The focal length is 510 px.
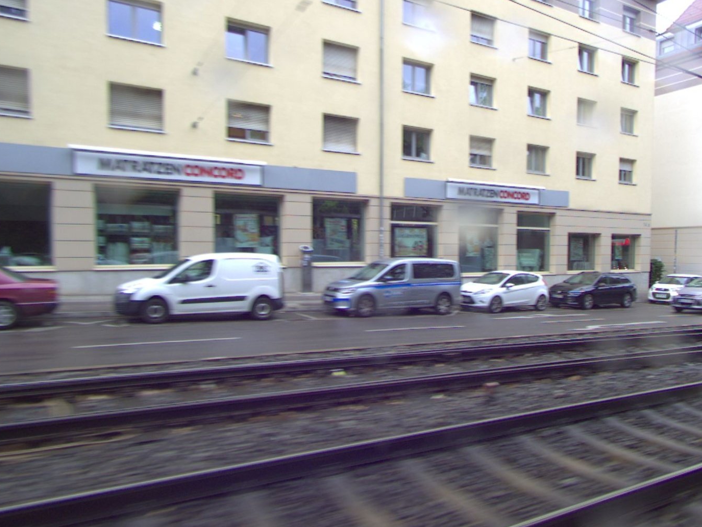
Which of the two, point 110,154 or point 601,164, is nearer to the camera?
point 110,154

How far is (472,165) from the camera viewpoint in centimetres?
2405

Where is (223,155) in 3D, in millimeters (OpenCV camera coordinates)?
(-4450, -3630, 18274)

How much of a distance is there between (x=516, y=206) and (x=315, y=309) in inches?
582

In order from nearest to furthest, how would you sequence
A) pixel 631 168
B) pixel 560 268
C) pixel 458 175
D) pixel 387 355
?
pixel 387 355 < pixel 458 175 < pixel 560 268 < pixel 631 168

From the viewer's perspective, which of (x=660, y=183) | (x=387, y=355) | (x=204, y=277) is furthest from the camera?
(x=660, y=183)

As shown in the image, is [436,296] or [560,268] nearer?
[436,296]

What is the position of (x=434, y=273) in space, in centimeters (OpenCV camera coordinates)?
(278, 31, 1691)

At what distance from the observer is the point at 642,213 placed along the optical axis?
3047cm

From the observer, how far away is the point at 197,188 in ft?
59.4

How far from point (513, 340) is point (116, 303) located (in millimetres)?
9346

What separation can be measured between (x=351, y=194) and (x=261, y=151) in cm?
410

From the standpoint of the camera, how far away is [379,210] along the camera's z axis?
2161 cm

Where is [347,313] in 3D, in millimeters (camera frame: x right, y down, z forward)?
(-100, 1451, 15427)

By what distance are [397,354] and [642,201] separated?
1134 inches

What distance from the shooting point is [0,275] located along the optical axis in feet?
37.6

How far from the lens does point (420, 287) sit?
16.6 metres

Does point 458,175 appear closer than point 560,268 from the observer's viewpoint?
Yes

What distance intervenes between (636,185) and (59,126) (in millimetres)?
29418

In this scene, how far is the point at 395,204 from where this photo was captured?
21.8 m

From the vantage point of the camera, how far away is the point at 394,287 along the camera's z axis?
16121 millimetres

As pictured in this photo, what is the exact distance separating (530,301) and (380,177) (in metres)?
7.82

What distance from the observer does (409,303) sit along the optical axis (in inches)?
639
